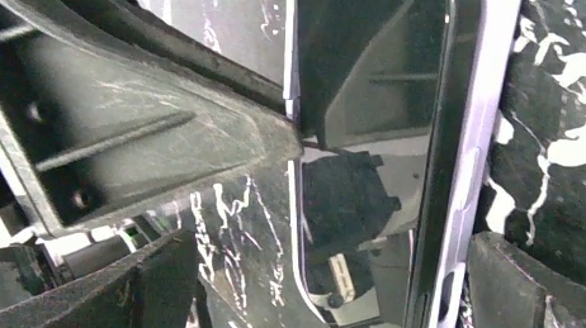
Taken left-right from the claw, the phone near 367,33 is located 0.010 meters right.
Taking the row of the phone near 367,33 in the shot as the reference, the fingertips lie below it.
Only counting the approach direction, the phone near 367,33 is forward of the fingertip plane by 0.034 meters.
